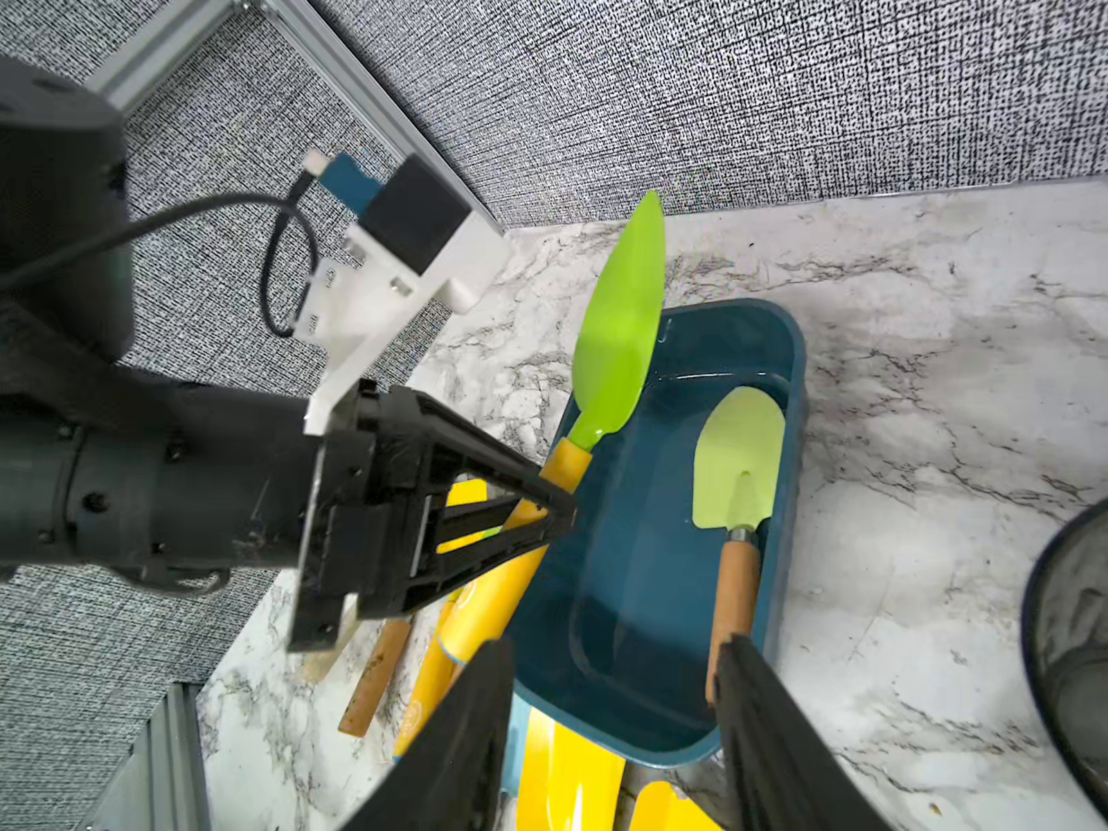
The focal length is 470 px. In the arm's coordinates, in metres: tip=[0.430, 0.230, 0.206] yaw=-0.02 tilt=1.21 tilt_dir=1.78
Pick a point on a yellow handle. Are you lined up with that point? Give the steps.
Yellow handle: at (494, 613)
Going straight down, the gripper lands at: (822, 752)
Offset right in the image ≈ -0.101 m
Offset up in the image ≈ 0.041 m
Image right, in the arm's axes = (cos(yaw), sin(yaw)) = (cos(-0.02), sin(-0.02)) = (1.000, -0.020)
Image up, in the arm's axes = (-sin(yaw), cos(yaw)) = (0.020, 1.000)
Move = offset right · image right + offset up · image up = -0.101 · (1.000, -0.020) + 0.041 · (0.020, 1.000) = (-0.100, 0.043) m
Target = tip + move = (0.430, 0.230) + (-0.100, 0.043) = (0.330, 0.273) m
Length of the move = √((-0.100)² + 0.043²) = 0.109 m
Lined up (within 0.02 m)? 0.109 ≥ 0.02, so no
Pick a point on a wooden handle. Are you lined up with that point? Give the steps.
Wooden handle: at (738, 569)
Going straight down, the gripper lands at: (822, 752)
Offset right in the image ≈ -0.021 m
Offset up in the image ≈ 0.079 m
Image right, in the arm's axes = (cos(yaw), sin(yaw)) = (cos(-0.02), sin(-0.02)) = (1.000, -0.020)
Image up, in the arm's axes = (-sin(yaw), cos(yaw)) = (0.020, 1.000)
Move = offset right · image right + offset up · image up = -0.021 · (1.000, -0.020) + 0.079 · (0.020, 1.000) = (-0.019, 0.079) m
Target = tip + move = (0.430, 0.230) + (-0.019, 0.079) = (0.411, 0.309) m
Length of the move = √((-0.019)² + 0.079²) = 0.081 m
Lined up (within 0.02 m)? 0.081 ≥ 0.02, so no
